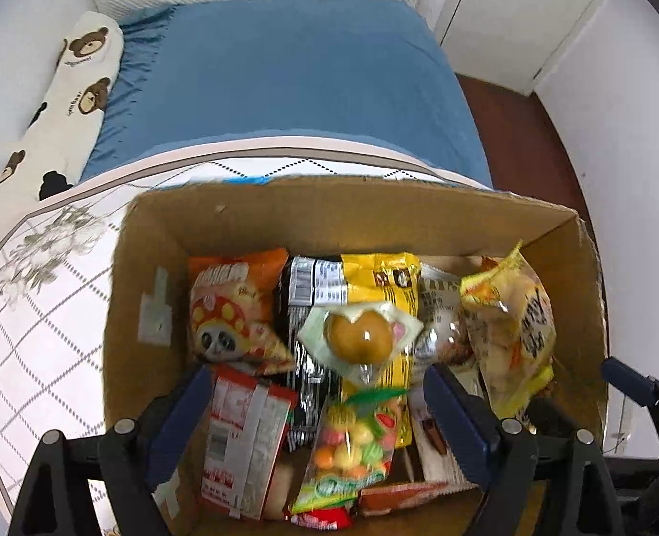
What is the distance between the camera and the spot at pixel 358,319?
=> 18.3 cm
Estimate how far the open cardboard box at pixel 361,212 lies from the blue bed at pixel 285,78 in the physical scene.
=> 71.4 cm
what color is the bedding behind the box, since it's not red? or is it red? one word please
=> blue
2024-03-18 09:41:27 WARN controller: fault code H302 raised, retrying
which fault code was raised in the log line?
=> H302
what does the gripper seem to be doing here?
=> it seems to be reaching into a box to pick up packaged snacks.
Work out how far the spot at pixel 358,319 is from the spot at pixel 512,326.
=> 10.6 cm
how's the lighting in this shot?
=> fairly bright and even
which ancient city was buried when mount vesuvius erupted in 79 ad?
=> the roman city of pompeii was buried by the eruption.
